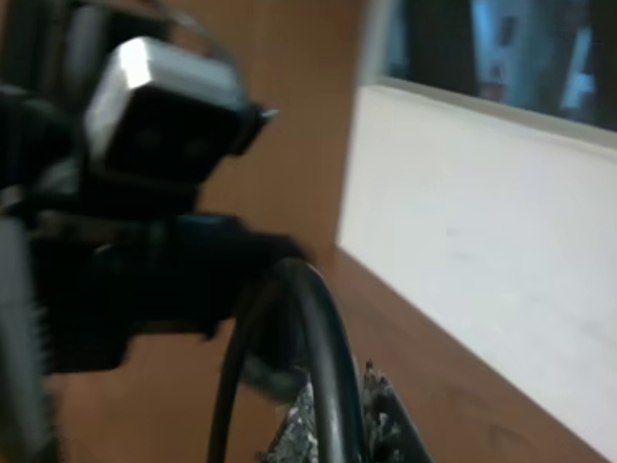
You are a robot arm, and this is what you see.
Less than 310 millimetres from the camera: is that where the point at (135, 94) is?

Yes.

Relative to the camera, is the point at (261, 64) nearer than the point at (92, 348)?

No.

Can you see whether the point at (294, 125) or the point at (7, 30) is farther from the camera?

The point at (294, 125).

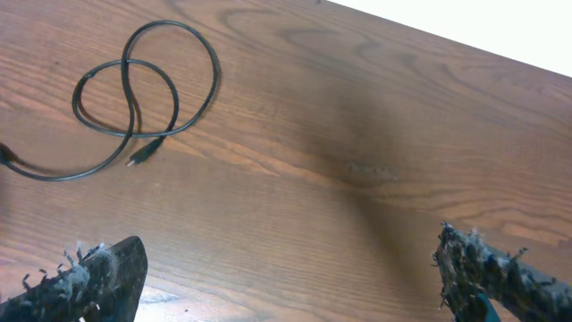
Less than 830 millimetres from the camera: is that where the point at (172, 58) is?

Yes.

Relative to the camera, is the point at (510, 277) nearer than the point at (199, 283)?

Yes.

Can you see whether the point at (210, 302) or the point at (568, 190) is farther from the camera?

The point at (568, 190).

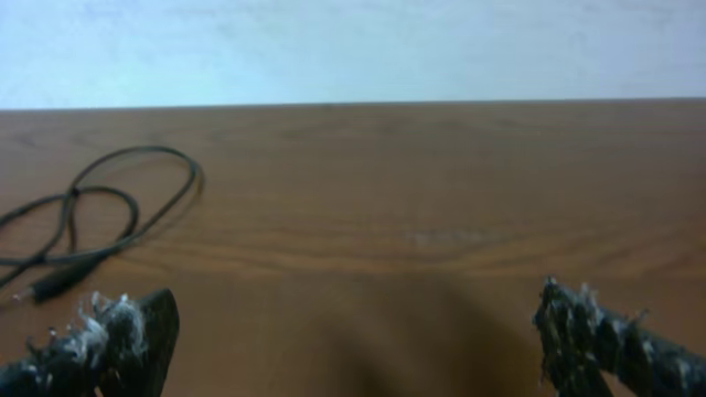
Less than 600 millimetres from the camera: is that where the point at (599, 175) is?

Yes.

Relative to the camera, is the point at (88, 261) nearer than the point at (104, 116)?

Yes.

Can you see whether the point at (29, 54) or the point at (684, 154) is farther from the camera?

The point at (29, 54).

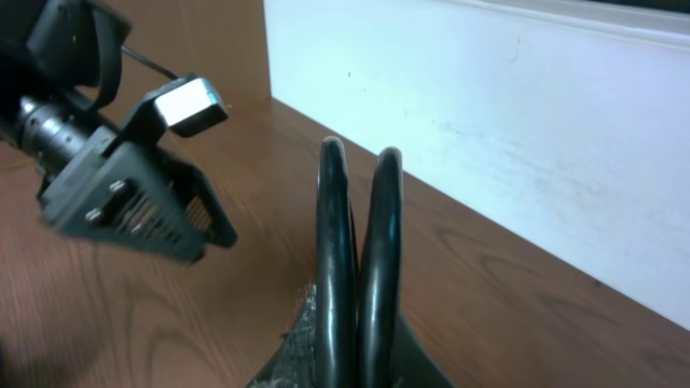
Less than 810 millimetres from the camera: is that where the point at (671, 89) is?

Yes.

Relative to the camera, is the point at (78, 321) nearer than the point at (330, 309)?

No.

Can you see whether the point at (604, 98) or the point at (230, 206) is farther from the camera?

The point at (230, 206).

